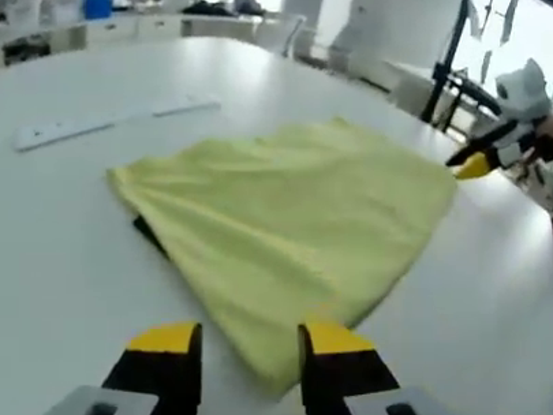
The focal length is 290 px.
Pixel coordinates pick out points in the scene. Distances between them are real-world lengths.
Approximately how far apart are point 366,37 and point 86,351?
17.609 feet

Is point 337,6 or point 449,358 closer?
point 449,358

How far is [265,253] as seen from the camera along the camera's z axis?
19.9 centimetres

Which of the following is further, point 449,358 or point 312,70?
point 312,70

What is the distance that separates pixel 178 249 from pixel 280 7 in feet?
16.95

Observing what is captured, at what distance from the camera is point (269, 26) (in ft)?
6.97

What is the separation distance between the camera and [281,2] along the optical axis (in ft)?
12.89

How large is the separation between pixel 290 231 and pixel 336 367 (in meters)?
0.14

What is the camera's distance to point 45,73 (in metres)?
0.43

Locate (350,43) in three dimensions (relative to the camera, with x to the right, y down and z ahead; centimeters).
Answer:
(98.3, -207.2, 318.3)

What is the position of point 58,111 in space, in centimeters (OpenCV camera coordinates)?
(-30.1, -13.5, 30.3)

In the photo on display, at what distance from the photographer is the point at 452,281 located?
0.22 m

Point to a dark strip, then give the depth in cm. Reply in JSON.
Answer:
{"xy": [149, 234], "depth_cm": 18.7}

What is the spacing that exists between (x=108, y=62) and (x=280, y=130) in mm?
468

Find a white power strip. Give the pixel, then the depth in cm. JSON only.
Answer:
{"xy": [60, 131], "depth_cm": 26.3}

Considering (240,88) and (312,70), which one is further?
(312,70)

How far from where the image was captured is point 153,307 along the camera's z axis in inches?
5.82

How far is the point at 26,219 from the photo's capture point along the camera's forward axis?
0.16 meters

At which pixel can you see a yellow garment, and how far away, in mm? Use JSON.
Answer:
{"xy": [279, 223], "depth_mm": 226}

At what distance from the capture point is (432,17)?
11.097 feet
